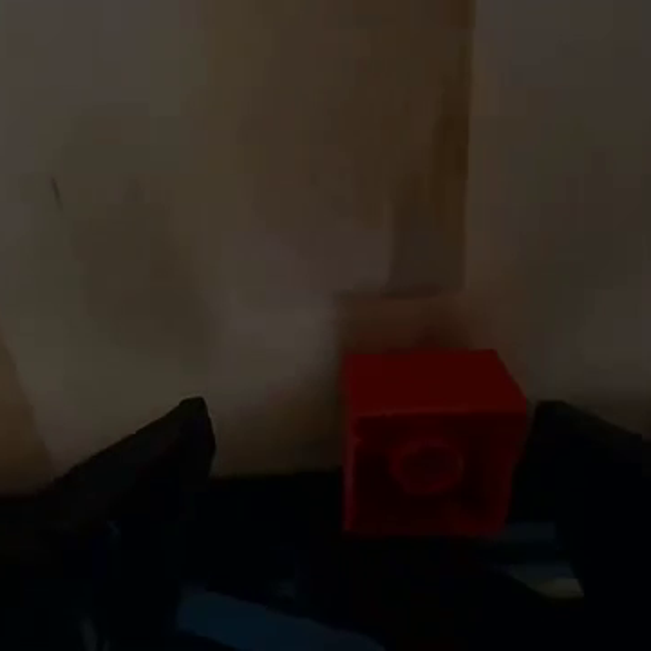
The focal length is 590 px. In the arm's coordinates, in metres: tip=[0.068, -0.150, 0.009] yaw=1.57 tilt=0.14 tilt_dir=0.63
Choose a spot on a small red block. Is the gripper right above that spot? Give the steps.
Small red block: pixel (434, 440)
Going straight down, the gripper lands at: (382, 433)
Error right in the image ≈ 0.009 m
Error up in the image ≈ 0.000 m
Image right, in the arm's axes = (cos(yaw), sin(yaw)) = (cos(1.57), sin(1.57)) = (0.001, 1.000)
Image up, in the arm's axes = (-sin(yaw), cos(yaw)) = (-1.000, 0.001)
Move = error right × image right + error up × image up = 0.009 × (0.001, 1.000) + 0.000 × (-1.000, 0.001) = (0.000, 0.009) m
Goal = tip + move = (0.068, -0.150) + (0.000, 0.009) = (0.068, -0.141) m
Length of the move = √(0.000² + 0.009²) = 0.009 m
Lined up (within 0.02 m)? 0.009 < 0.02, so yes
